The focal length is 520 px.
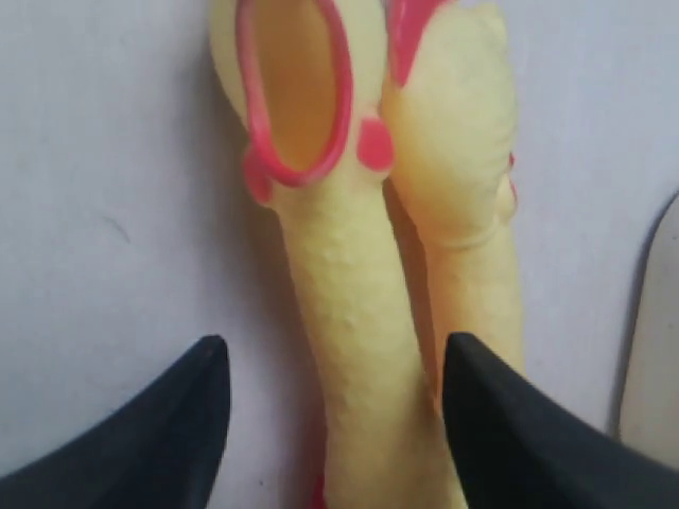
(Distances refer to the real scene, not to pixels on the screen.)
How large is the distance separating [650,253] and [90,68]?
0.23m

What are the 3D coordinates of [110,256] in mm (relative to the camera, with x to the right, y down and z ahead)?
(-54, 6, 125)

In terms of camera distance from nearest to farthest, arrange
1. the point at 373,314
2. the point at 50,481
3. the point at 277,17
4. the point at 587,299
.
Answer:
the point at 50,481, the point at 277,17, the point at 373,314, the point at 587,299

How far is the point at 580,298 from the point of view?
0.728 ft

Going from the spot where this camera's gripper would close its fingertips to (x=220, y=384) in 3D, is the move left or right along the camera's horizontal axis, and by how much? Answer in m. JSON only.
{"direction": "left", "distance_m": 0.023}

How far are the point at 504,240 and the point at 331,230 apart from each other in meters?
0.06

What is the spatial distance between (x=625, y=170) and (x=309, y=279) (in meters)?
0.17

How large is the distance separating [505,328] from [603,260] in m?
0.10

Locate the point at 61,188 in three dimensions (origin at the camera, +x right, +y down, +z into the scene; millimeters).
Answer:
(-62, -10, 118)

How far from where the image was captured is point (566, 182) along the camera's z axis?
0.20 metres

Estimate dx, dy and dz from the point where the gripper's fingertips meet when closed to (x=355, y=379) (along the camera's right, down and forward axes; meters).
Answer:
(0.005, 0.002, 0.000)

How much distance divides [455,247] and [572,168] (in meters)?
0.09

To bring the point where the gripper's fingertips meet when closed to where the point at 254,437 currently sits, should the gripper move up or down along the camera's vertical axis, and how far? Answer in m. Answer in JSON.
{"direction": "down", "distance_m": 0.028}

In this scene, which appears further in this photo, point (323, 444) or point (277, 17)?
point (323, 444)

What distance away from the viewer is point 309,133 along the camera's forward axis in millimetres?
97

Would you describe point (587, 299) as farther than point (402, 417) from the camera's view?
Yes

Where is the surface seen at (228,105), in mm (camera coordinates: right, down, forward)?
(-28, -32, 133)

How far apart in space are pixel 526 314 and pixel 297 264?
12.8cm

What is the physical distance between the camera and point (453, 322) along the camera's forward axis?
14.7 centimetres

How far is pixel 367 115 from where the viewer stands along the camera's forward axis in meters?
0.10

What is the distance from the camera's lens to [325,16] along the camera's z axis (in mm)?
89

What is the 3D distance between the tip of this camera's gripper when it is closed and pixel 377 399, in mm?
12

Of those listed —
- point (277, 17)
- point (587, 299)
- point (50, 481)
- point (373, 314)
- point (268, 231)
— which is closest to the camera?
point (50, 481)

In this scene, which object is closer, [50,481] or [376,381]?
[50,481]

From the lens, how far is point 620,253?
23.0 cm

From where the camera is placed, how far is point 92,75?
0.12 metres

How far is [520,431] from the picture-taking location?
0.08 m
